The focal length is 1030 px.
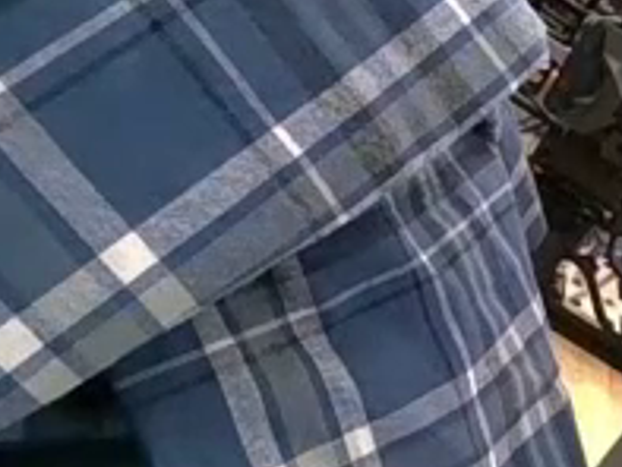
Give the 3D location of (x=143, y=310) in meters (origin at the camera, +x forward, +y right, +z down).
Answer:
(0.152, -0.022, 0.011)

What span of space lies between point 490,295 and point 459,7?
69mm

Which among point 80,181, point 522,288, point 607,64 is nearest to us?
point 80,181

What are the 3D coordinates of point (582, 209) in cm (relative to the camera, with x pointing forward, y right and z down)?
(72.9, 19.7, -1.8)

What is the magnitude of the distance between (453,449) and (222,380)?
0.166 ft

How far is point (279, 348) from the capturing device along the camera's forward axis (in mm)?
189

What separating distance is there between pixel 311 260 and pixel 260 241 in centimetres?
3.3

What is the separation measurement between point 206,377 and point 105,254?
0.040m

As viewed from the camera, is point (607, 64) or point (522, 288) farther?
point (607, 64)

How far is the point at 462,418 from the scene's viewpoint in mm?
206

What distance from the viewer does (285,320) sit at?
0.189m

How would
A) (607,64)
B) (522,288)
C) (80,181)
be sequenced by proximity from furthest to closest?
(607,64) → (522,288) → (80,181)

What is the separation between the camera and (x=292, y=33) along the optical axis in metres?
0.159

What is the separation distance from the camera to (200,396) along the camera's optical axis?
183mm

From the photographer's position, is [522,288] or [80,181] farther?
[522,288]

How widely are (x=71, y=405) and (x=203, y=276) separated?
40 millimetres

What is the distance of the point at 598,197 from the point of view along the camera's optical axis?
2.370ft

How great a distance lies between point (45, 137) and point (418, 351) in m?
0.084

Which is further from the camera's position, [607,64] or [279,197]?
[607,64]

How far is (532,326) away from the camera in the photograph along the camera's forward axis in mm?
228

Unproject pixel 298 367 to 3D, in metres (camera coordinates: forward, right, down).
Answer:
(0.192, -0.002, 0.025)

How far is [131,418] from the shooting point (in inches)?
7.06

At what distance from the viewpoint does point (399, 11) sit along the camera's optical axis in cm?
16.6
